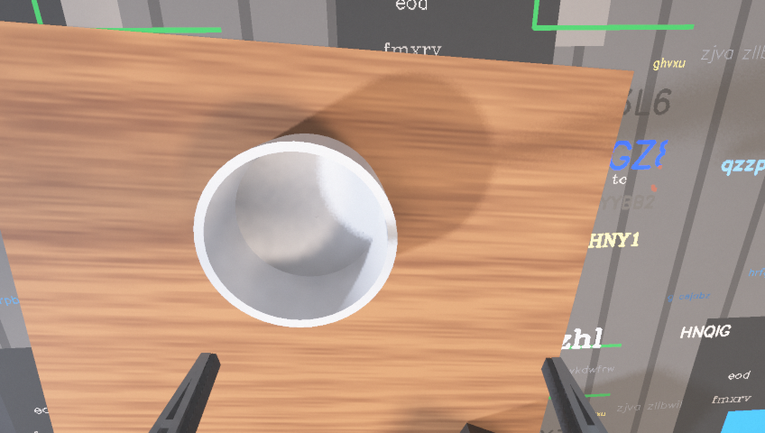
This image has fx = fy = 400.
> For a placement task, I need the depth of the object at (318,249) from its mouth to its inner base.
37 mm
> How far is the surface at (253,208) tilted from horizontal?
0°
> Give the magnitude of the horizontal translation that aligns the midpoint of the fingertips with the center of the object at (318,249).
40 mm
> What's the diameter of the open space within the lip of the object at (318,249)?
76 mm
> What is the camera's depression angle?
70°
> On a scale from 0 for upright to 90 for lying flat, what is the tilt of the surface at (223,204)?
4°
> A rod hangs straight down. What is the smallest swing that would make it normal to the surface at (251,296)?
87°
